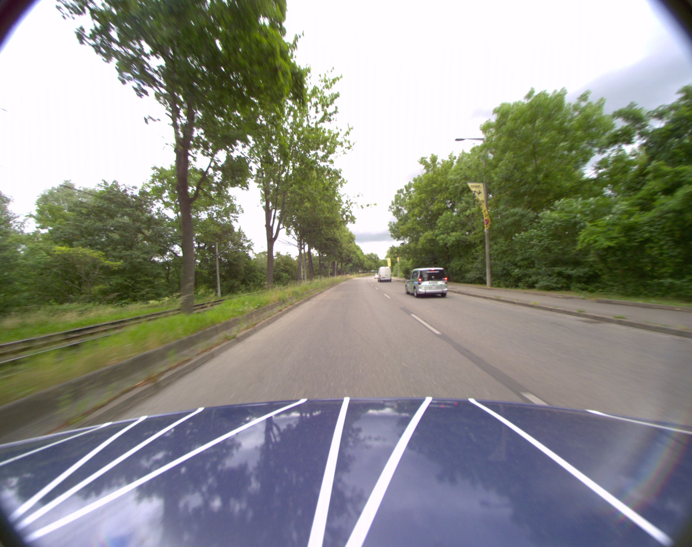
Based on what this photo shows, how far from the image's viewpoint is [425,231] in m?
28.4

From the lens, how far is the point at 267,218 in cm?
1549

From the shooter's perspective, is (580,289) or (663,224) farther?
(580,289)

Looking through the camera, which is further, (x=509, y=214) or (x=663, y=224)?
(x=509, y=214)

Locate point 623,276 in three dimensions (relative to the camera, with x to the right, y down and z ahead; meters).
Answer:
(10.87, 0.02, 9.56)

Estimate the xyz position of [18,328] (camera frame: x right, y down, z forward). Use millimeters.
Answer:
(-15673, 2463, 11578)

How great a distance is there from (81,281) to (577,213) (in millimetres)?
34454

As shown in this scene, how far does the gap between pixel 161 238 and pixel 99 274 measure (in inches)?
391

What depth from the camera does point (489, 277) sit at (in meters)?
17.7

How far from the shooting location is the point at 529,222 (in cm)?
1394

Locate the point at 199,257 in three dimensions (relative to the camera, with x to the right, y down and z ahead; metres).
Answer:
(-17.49, -2.15, 28.71)

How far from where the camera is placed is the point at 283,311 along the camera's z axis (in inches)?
405

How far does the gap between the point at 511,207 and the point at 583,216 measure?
191 inches

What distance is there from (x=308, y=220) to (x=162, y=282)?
56.4 ft

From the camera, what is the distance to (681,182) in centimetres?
886

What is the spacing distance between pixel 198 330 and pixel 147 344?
93 cm

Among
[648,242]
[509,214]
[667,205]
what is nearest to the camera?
[667,205]

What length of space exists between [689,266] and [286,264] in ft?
204

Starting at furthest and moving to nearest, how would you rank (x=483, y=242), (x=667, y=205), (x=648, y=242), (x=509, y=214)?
(x=483, y=242), (x=509, y=214), (x=648, y=242), (x=667, y=205)

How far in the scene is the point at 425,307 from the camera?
35.1ft

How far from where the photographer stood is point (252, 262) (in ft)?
141

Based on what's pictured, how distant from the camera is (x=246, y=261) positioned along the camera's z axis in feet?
130

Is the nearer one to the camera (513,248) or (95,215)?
(513,248)
